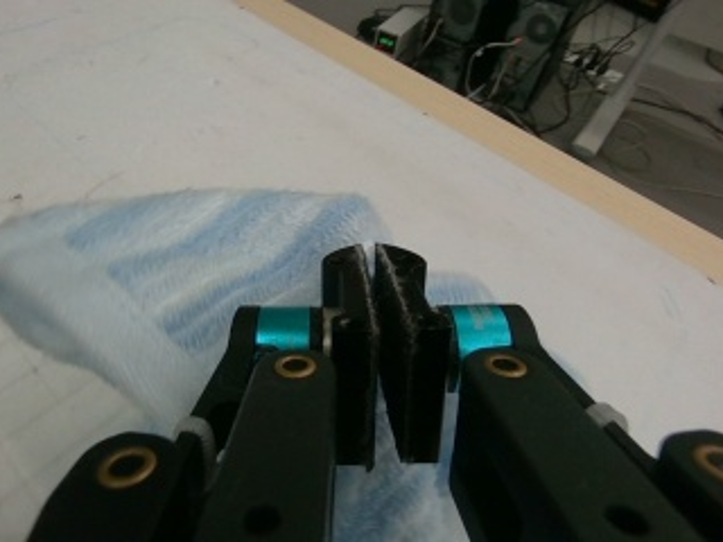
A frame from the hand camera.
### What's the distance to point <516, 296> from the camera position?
258 millimetres

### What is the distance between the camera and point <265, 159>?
293 millimetres

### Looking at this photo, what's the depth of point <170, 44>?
361 millimetres

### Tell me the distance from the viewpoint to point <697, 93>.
1943 millimetres

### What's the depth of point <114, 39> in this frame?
353 millimetres

